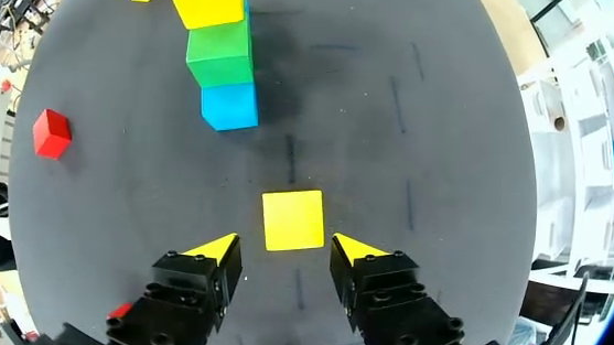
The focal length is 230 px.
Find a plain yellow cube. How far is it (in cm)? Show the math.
Pixel: (292, 213)
Edges: (265, 222), (322, 218)
Apparent size = √((322 − 265)² + (222 − 218)²) = 57 px
True size ≈ 2.9 cm
Distance from the camera = focal length × true size ÷ apparent size = 230 × 2.9 ÷ 57 = 11.7 cm
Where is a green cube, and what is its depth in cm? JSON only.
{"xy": [218, 50], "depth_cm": 9.8}
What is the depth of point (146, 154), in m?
0.14
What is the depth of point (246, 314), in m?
0.13
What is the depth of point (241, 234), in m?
0.14
